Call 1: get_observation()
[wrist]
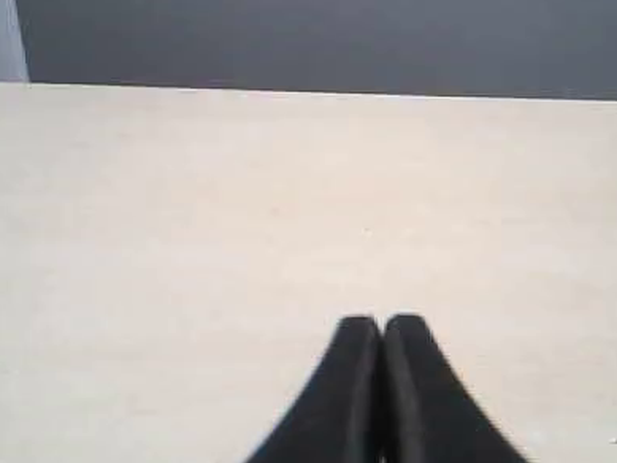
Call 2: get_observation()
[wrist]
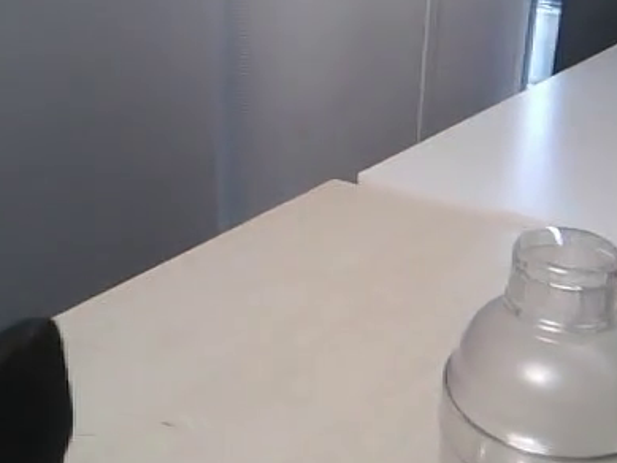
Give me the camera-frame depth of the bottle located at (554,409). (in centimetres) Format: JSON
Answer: {"answer_cm": 28.2}
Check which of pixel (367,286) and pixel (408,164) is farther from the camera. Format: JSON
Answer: {"answer": "pixel (408,164)"}
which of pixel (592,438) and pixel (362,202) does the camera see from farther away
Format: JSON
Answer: {"answer": "pixel (362,202)"}
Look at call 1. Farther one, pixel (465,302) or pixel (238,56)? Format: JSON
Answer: {"answer": "pixel (238,56)"}
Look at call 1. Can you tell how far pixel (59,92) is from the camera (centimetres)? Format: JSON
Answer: {"answer_cm": 71.2}
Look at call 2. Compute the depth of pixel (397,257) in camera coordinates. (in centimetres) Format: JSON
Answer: {"answer_cm": 77.7}
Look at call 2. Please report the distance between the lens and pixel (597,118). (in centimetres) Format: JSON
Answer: {"answer_cm": 114.7}
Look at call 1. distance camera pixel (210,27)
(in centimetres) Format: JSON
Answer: {"answer_cm": 89.0}
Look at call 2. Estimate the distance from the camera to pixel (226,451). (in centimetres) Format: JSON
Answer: {"answer_cm": 52.5}
